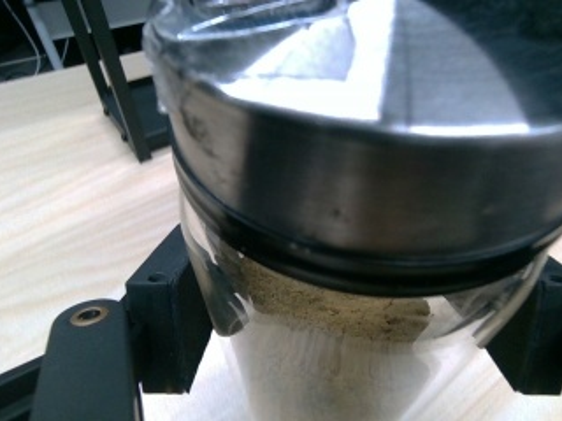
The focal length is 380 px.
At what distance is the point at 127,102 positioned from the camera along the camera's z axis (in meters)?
0.264

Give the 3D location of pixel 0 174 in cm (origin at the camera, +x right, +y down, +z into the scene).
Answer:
(-20.2, -2.6, 28.5)

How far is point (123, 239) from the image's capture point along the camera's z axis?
229 millimetres

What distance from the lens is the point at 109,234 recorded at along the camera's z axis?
0.765ft

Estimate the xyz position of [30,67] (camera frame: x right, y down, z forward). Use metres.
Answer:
(-1.225, -0.703, 1.922)

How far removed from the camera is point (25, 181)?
0.911ft

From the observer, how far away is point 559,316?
0.069m

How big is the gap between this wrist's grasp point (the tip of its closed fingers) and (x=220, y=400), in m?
0.095

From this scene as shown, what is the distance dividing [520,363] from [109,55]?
0.261m

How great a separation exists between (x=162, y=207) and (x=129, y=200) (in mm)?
25

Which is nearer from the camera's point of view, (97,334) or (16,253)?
(97,334)

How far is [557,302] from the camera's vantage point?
0.068 metres

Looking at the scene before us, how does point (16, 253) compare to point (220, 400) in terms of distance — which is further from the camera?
point (16, 253)

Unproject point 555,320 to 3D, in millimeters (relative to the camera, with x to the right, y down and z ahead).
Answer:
(52, 21, 69)

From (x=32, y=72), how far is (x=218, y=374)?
2230mm

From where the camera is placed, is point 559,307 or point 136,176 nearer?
point 559,307

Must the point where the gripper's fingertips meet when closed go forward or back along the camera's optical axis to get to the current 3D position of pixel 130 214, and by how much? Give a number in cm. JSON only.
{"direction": "forward", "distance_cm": 13.4}

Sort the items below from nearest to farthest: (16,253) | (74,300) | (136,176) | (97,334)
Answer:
1. (97,334)
2. (74,300)
3. (16,253)
4. (136,176)

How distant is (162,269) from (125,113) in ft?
0.728

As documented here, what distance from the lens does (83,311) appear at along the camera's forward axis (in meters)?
0.069

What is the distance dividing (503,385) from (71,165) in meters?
0.304

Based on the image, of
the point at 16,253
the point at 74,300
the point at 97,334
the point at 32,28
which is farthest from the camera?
the point at 32,28

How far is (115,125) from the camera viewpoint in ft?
1.073

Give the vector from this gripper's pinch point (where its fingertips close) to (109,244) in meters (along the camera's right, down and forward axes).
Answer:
(-0.116, 0.013, 0.115)

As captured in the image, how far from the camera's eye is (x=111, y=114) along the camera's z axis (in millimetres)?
313

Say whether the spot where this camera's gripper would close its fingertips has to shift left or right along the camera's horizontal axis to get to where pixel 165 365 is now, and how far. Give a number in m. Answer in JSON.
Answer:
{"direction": "left", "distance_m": 0.039}

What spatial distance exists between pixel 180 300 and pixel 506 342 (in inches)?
2.71
